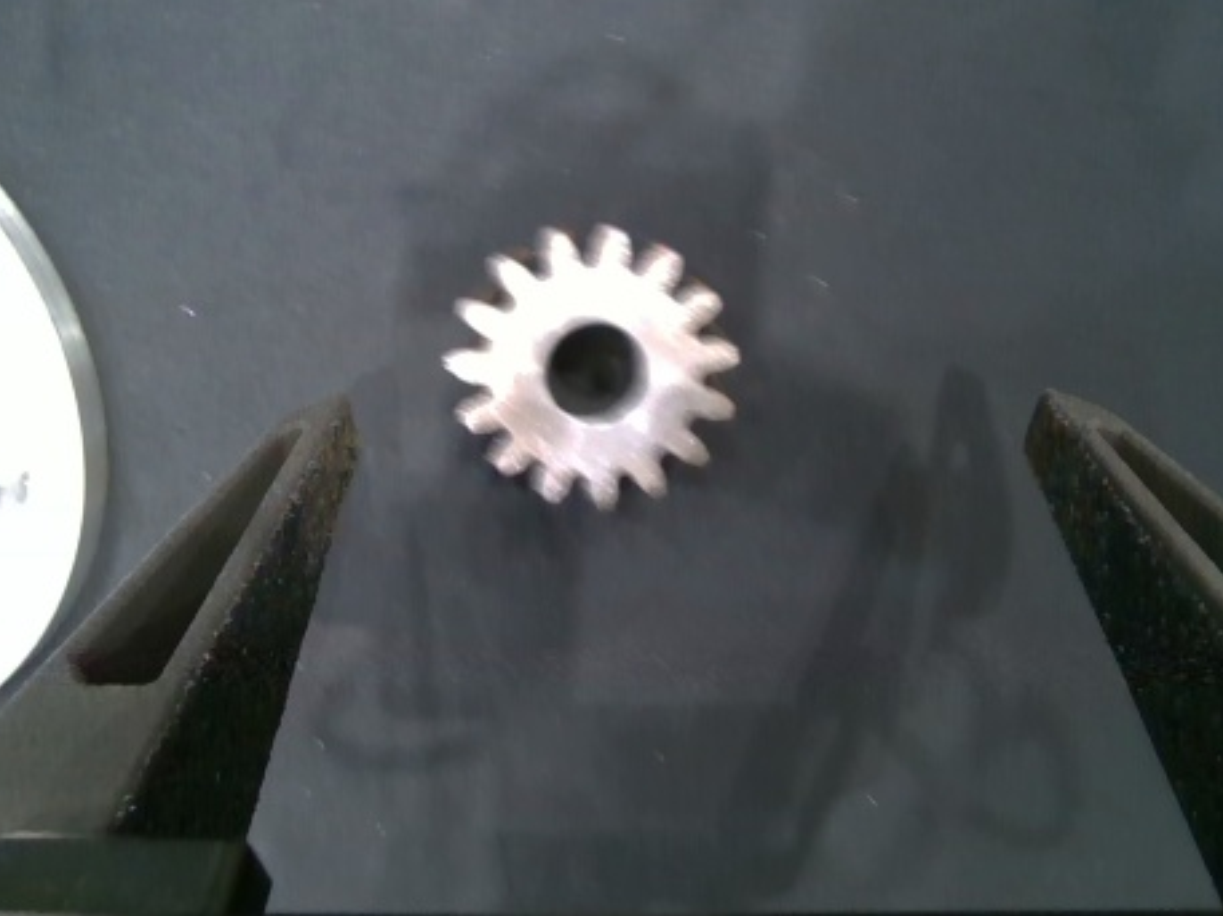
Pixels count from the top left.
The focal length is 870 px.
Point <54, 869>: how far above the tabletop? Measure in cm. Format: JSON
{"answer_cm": 10.3}

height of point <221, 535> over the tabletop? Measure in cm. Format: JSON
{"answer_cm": 6.4}

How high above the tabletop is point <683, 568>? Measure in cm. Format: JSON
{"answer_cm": 0.0}

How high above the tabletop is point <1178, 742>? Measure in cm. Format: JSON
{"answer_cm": 7.4}

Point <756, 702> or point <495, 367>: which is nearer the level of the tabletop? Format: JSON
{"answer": "point <756, 702>"}

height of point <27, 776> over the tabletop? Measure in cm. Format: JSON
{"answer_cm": 9.5}

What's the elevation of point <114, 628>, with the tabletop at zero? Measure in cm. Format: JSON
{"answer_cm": 7.8}

